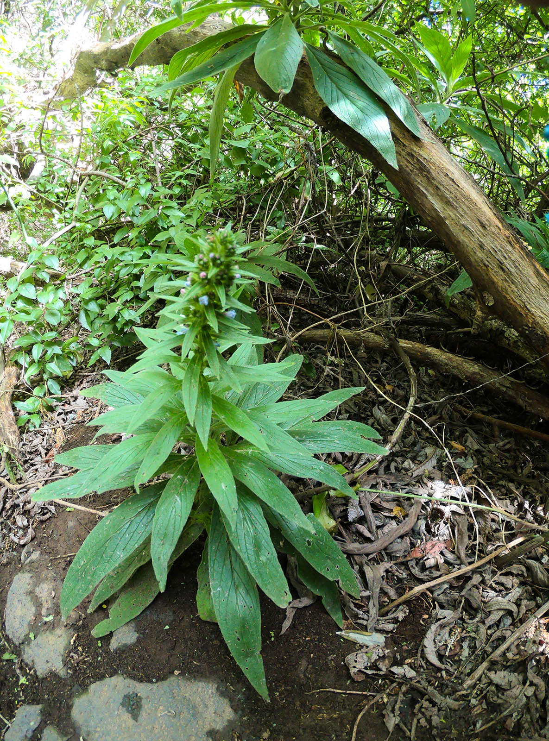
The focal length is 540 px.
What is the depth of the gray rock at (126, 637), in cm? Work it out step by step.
Opposite edges: (109, 646), (137, 631)
Real span ~ 3.7 cm
Apparent span = sqrt((137 - 109)**2 + (646 - 631)**2) = 32 px
Depth = focal length * real span / apparent span = 540 * 3.7 / 32 = 62.4 cm
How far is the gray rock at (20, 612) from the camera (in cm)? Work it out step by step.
Opposite edges: (20, 572), (20, 643)
Real span ~ 8.9 cm
Apparent span = 643 - 572 = 71 px
Depth = focal length * real span / apparent span = 540 * 8.9 / 71 = 67.7 cm
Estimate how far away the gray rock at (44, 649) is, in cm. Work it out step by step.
Opposite edges: (22, 647), (69, 647)
Real span ~ 5.6 cm
Apparent span = 69 - 22 = 47 px
Depth = focal length * real span / apparent span = 540 * 5.6 / 47 = 64.3 cm
